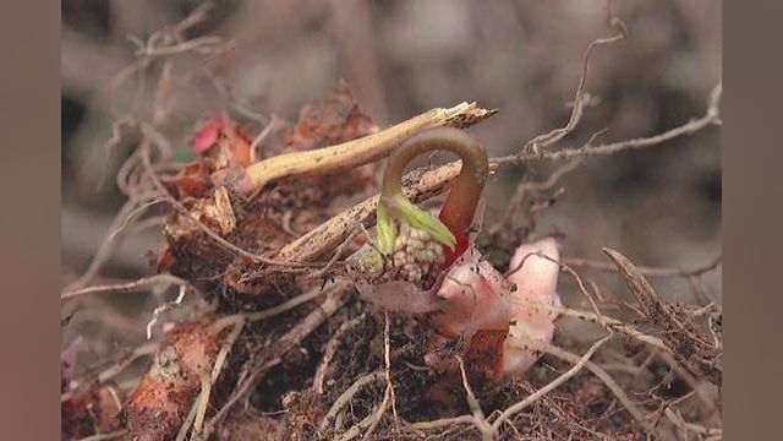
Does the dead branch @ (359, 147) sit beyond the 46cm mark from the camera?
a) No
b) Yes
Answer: a
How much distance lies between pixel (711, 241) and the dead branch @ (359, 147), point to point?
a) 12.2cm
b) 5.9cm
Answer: b
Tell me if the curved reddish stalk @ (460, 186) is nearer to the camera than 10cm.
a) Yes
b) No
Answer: b
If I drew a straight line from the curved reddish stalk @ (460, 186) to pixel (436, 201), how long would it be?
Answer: 0.5cm.
